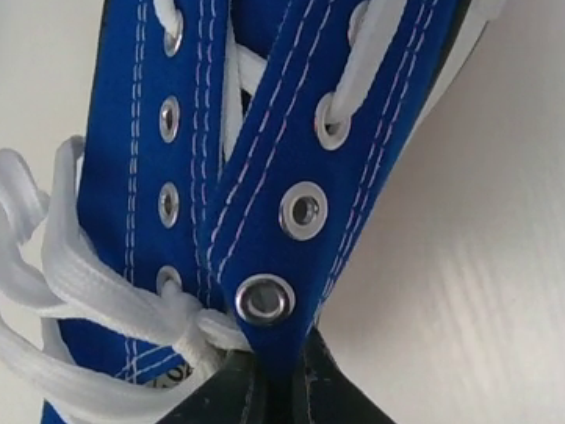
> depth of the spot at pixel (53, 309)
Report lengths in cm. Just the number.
13.7
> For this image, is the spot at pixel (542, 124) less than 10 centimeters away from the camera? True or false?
false
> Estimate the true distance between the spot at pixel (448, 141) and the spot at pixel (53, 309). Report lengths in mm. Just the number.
131
